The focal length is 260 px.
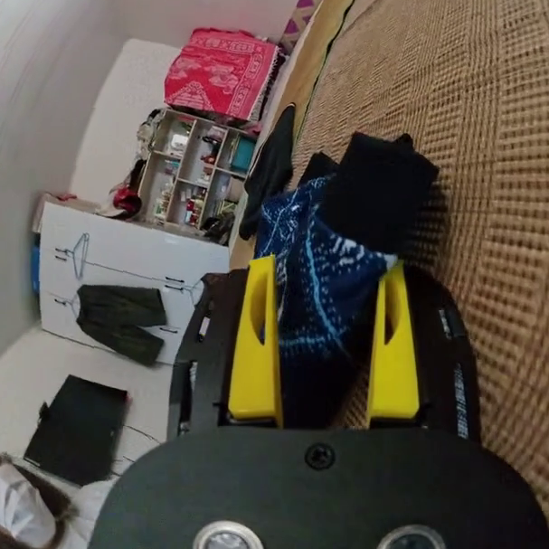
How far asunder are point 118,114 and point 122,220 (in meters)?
1.31

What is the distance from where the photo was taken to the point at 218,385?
0.235 feet

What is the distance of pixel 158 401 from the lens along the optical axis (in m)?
2.18

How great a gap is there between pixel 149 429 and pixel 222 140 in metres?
2.86

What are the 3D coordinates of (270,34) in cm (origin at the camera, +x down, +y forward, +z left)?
(-240.1, 192.2, 17.9)

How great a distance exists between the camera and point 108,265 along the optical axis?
229.5 cm

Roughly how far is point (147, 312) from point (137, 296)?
185mm

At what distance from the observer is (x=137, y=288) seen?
2.39m

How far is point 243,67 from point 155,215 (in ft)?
5.98

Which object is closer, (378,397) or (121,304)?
(378,397)

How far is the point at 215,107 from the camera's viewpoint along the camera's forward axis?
88.13 inches

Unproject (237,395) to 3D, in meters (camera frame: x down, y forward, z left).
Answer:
(0.034, 0.069, 0.012)

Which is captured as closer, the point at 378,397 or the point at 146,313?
the point at 378,397

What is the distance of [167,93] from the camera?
219.5 centimetres

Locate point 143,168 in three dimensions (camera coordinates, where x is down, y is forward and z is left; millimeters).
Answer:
(-1112, 2533, 1487)

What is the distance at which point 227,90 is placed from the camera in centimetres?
218.1

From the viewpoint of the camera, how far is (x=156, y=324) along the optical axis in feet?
8.20

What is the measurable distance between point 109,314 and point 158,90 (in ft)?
7.99

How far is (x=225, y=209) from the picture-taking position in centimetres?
280.7

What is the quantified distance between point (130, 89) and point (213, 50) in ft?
3.60

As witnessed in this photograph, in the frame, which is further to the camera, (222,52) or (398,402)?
(222,52)
